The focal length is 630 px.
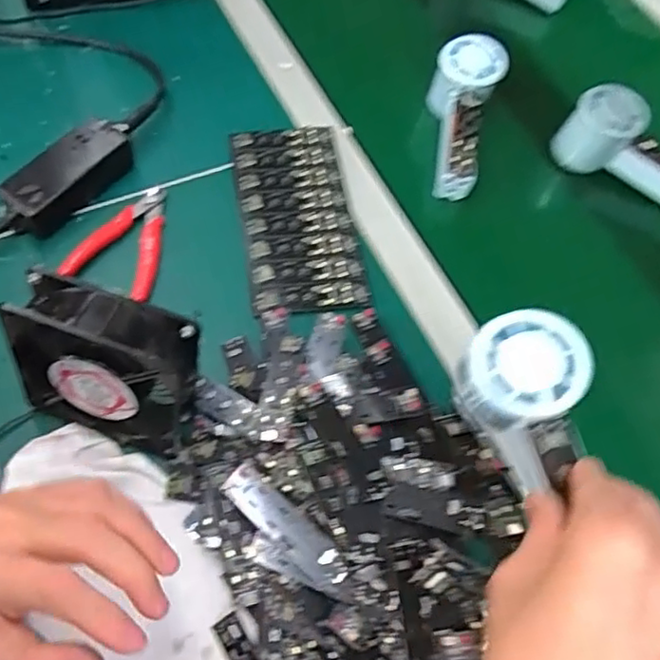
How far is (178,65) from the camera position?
645mm

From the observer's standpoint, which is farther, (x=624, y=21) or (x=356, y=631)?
(x=624, y=21)

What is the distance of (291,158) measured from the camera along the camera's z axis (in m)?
0.598

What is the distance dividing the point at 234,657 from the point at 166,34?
1.976 ft

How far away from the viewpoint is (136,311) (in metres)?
0.372

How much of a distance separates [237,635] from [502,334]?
24.7cm

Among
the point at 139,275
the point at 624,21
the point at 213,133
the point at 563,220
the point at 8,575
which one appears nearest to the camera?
the point at 8,575

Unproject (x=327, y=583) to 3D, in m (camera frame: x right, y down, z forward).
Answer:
(-0.003, 0.155, 0.381)

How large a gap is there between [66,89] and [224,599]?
0.519m

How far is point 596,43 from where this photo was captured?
800 mm

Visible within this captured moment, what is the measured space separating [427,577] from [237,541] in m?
0.122

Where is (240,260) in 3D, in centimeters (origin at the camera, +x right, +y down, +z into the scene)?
(-7.8, -5.9, 53.1)

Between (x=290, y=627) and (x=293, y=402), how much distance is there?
147 millimetres

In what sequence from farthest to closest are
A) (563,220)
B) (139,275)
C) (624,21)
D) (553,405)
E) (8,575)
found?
(624,21) → (563,220) → (139,275) → (553,405) → (8,575)

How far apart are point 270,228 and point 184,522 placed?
265 mm

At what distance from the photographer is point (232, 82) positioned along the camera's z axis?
24.81 inches

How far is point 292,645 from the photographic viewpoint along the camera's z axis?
0.394 metres

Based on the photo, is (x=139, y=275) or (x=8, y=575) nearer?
(x=8, y=575)

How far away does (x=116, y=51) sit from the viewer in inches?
25.29

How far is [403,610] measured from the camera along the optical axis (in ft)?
1.277

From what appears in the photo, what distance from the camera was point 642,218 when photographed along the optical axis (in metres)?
0.670

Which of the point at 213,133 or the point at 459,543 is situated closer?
the point at 459,543

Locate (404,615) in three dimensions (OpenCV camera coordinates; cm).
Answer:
(4.4, 17.6, 39.1)
